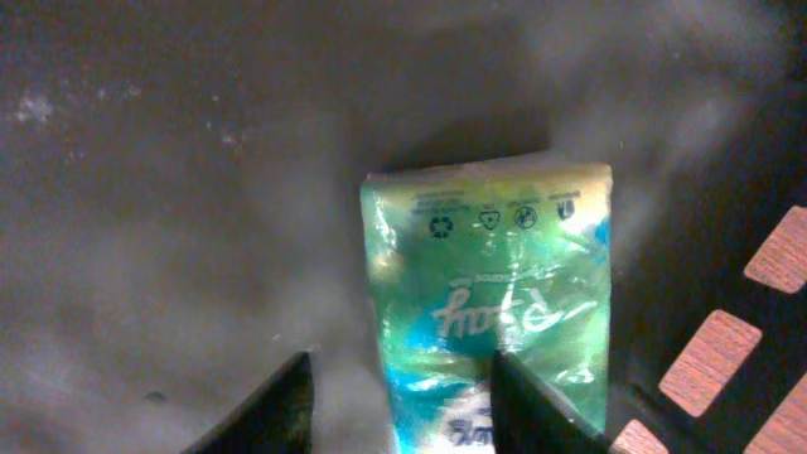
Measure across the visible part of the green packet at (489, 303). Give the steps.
True size: about 5.2 cm
Endpoints: (375, 303), (609, 303)
Apparent size = 609 - 375 = 234 px
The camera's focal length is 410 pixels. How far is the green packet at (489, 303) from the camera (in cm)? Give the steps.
Depth = focal length * true size / apparent size = 410 * 5.2 / 234 = 9.1 cm
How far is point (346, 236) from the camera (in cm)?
10.8
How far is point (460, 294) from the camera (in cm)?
8.6
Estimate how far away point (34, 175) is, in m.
0.098
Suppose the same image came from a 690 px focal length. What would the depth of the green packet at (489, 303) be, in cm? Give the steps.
Depth = focal length * true size / apparent size = 690 * 5.2 / 234 = 15.3 cm
